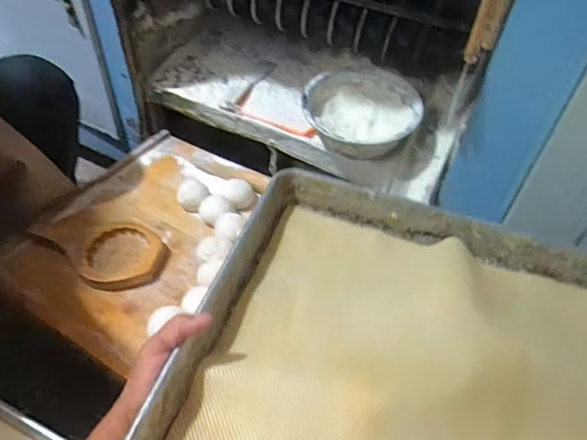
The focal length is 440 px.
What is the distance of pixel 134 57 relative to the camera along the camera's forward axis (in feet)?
2.880

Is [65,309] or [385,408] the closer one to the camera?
[385,408]

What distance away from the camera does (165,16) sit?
0.895 metres

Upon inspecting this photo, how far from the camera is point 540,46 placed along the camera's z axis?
544 mm

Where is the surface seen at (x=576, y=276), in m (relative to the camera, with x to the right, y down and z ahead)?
(0.341, 0.068, 0.538)

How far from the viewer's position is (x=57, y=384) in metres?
0.872

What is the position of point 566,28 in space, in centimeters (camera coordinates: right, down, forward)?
(32.0, -22.5, 50.7)

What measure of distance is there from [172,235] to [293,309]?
1.179 feet

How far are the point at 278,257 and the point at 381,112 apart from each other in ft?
1.364

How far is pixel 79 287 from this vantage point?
26.82 inches

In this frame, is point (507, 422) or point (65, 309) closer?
point (507, 422)

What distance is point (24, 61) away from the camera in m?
0.671

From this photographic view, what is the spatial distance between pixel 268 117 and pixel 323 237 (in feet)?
1.269

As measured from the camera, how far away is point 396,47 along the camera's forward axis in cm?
78.7

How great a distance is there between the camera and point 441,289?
494mm

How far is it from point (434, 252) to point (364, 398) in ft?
0.700

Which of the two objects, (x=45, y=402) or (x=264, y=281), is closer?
(x=264, y=281)

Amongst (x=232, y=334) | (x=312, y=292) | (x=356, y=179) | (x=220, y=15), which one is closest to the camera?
(x=232, y=334)

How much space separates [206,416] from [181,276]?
13.30 inches

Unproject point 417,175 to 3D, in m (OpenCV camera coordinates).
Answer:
(0.216, -0.079, 0.769)

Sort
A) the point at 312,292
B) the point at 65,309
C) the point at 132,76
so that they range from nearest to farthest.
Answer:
the point at 312,292 < the point at 65,309 < the point at 132,76

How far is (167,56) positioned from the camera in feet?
3.158

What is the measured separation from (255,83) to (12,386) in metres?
0.736
